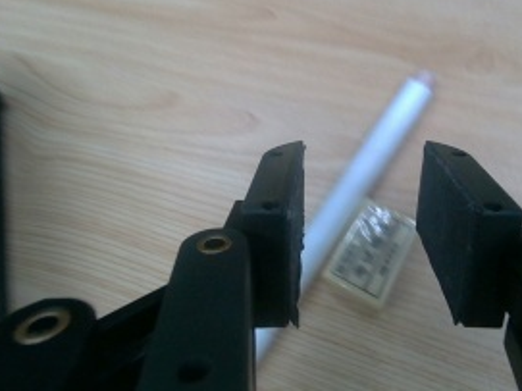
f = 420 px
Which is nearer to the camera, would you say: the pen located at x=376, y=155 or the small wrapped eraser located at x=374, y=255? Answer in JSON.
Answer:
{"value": "small wrapped eraser"}
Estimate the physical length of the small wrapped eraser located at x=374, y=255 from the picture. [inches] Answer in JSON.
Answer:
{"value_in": 1.2}
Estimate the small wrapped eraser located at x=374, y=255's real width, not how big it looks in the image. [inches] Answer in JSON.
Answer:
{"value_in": 0.9}
